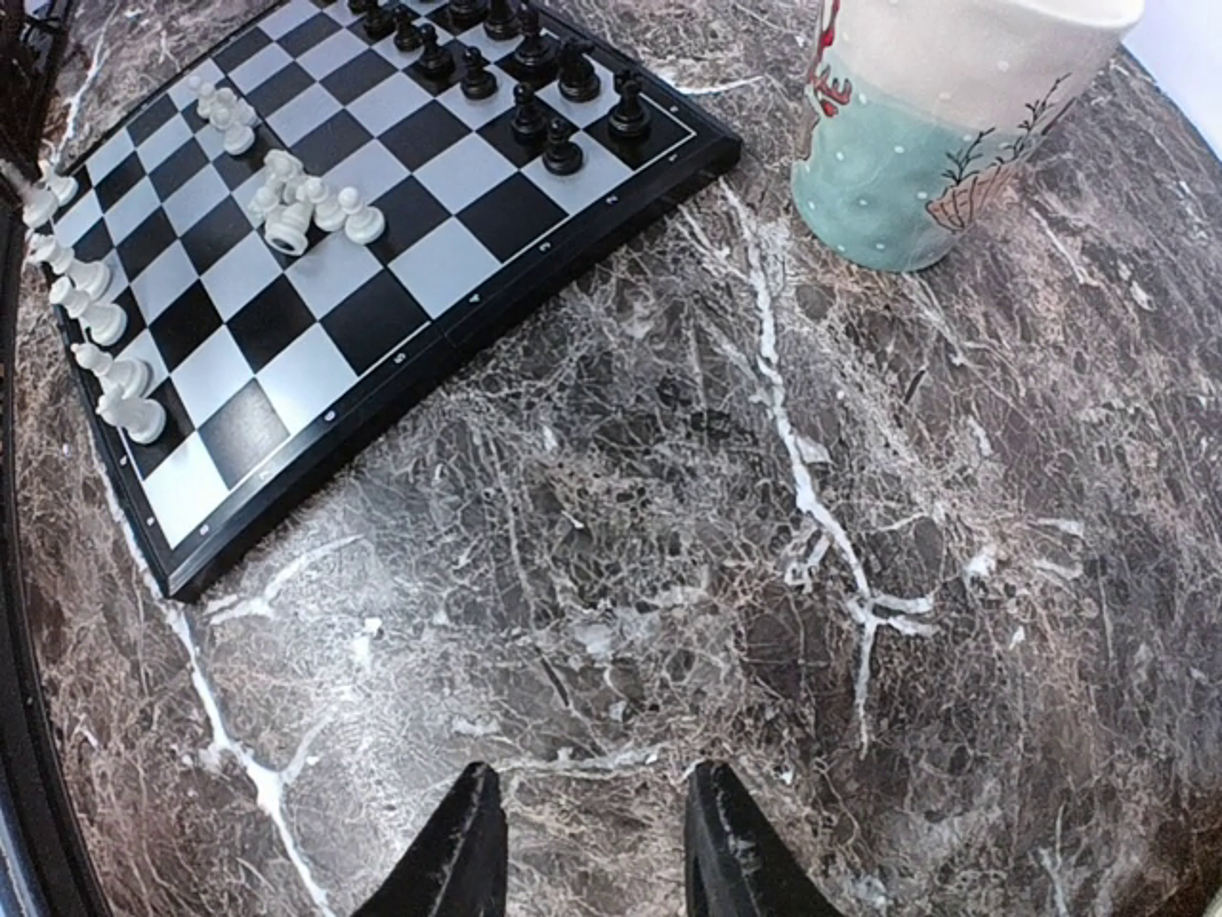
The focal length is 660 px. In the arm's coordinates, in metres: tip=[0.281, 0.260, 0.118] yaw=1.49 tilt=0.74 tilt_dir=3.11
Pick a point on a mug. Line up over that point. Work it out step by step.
Mug: at (936, 96)
Going straight down, the gripper lands at: (611, 721)
Offset right in the image: about 0.092 m
Offset up in the image: about 0.156 m
Image right, in the arm's axes = (cos(yaw), sin(yaw)) = (cos(1.49), sin(1.49)) = (0.081, 0.997)
Image up, in the arm's axes = (-sin(yaw), cos(yaw)) = (-0.997, 0.081)
Move = offset right * image right + offset up * image up = 0.092 * (0.081, 0.997) + 0.156 * (-0.997, 0.081) = (-0.148, 0.104) m
Goal = tip + move = (0.281, 0.260) + (-0.148, 0.104) = (0.133, 0.364) m
Length of the move = sqrt((-0.148)^2 + 0.104^2) = 0.181 m
Lined up before the move (within 0.02 m)? 0.181 >= 0.02, so no
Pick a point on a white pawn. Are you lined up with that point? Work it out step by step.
White pawn: at (125, 373)
Going straight down, the gripper lands at: (611, 721)
Offset right in the image: about -0.192 m
Offset up in the image: about 0.118 m
Image right, in the arm's axes = (cos(yaw), sin(yaw)) = (cos(1.49), sin(1.49)) = (0.081, 0.997)
Image up, in the arm's axes = (-sin(yaw), cos(yaw)) = (-0.997, 0.081)
Move = offset right * image right + offset up * image up = -0.192 * (0.081, 0.997) + 0.118 * (-0.997, 0.081) = (-0.133, -0.182) m
Goal = tip + move = (0.281, 0.260) + (-0.133, -0.182) = (0.148, 0.078) m
Length of the move = sqrt((-0.133)^2 + (-0.182)^2) = 0.225 m
Lined up (within 0.02 m)? 0.225 >= 0.02, so no
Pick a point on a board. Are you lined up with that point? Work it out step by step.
Board: at (287, 362)
Going straight down, the gripper lands at: (611, 721)
Offset right in the image: about -0.117 m
Offset up in the image: about 0.121 m
Image right, in the arm's axes = (cos(yaw), sin(yaw)) = (cos(1.49), sin(1.49)) = (0.081, 0.997)
Image up, in the arm's axes = (-sin(yaw), cos(yaw)) = (-0.997, 0.081)
Move = offset right * image right + offset up * image up = -0.117 * (0.081, 0.997) + 0.121 * (-0.997, 0.081) = (-0.130, -0.107) m
Goal = tip + move = (0.281, 0.260) + (-0.130, -0.107) = (0.151, 0.153) m
Length of the move = sqrt((-0.130)^2 + (-0.107)^2) = 0.168 m
Lined up (within 0.02 m)? 0.168 >= 0.02, so no
